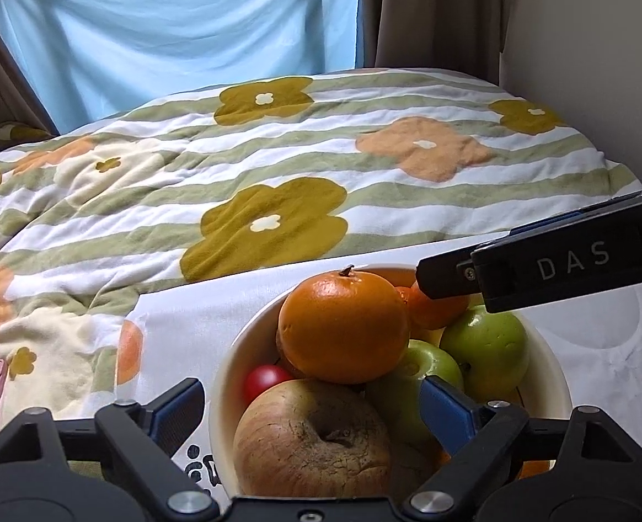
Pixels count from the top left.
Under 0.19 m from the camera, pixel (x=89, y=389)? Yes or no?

No.

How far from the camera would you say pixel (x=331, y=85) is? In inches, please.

42.5 in.

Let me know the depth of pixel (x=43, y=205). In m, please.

0.766 m.

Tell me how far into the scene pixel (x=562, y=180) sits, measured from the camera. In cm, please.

74.9 cm.

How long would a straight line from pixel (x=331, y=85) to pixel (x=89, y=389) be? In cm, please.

96.5 cm.

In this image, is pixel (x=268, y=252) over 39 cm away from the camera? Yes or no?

Yes.

